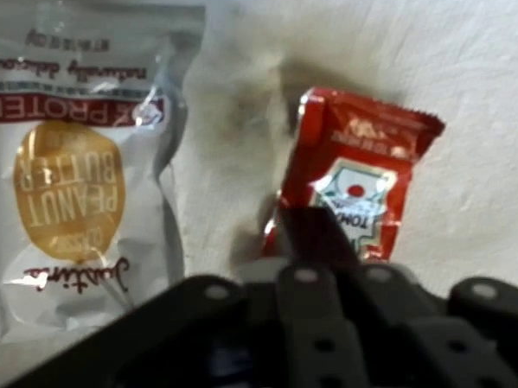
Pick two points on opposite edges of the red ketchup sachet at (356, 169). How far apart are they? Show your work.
Physical span ≈ 3.4 cm
Opposite edges: (295, 144), (407, 191)
Span in pixels = √((407 - 295)² + (191 - 144)²) = 121 px
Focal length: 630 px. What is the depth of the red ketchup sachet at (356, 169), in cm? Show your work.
Distance = focal length · physical span / span in pixels = 630 · 3.4 / 121 = 17.7 cm
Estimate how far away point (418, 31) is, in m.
0.169
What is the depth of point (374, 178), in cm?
17.4
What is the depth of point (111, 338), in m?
0.107
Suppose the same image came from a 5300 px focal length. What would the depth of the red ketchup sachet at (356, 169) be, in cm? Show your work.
Distance = focal length · physical span / span in pixels = 5300 · 3.4 / 121 = 148.9 cm
